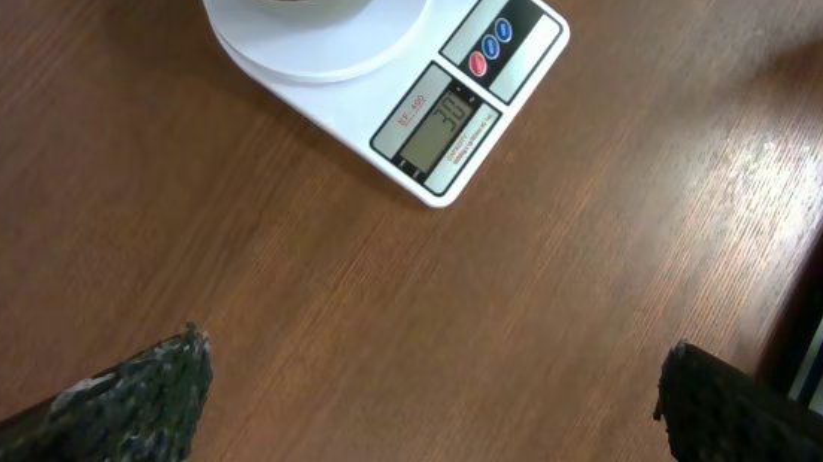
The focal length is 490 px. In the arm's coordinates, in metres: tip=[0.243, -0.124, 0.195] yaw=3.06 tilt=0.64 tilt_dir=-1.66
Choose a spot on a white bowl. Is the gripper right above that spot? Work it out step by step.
White bowl: at (339, 9)
Where the gripper would land: (437, 312)
Gap right in the image ≈ -0.055 m
Gap up in the image ≈ 0.161 m
Image right, in the arm's axes = (cos(yaw), sin(yaw)) = (cos(3.06), sin(3.06)) = (-0.997, 0.082)
Image up, in the arm's axes = (-sin(yaw), cos(yaw)) = (-0.082, -0.997)
Move = gap right × image right + gap up × image up = -0.055 × (-0.997, 0.082) + 0.161 × (-0.082, -0.997) = (0.042, -0.165) m
Goal = tip + move = (0.243, -0.124) + (0.042, -0.165) = (0.285, -0.289) m
Distance to move = √(0.042² + (-0.165)²) = 0.170 m
Lined up (within 0.02 m)? 0.170 ≥ 0.02, so no
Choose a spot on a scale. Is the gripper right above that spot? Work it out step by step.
Scale: at (410, 76)
Where the gripper would land: (437, 312)
Gap right in the image ≈ -0.019 m
Gap up in the image ≈ 0.143 m
Image right, in the arm's axes = (cos(yaw), sin(yaw)) = (cos(3.06), sin(3.06)) = (-0.997, 0.082)
Image up, in the arm's axes = (-sin(yaw), cos(yaw)) = (-0.082, -0.997)
Move = gap right × image right + gap up × image up = -0.019 × (-0.997, 0.082) + 0.143 × (-0.082, -0.997) = (0.007, -0.144) m
Goal = tip + move = (0.243, -0.124) + (0.007, -0.144) = (0.250, -0.268) m
Distance to move = √(0.007² + (-0.144)²) = 0.144 m
Lined up (within 0.02 m)? 0.144 ≥ 0.02, so no
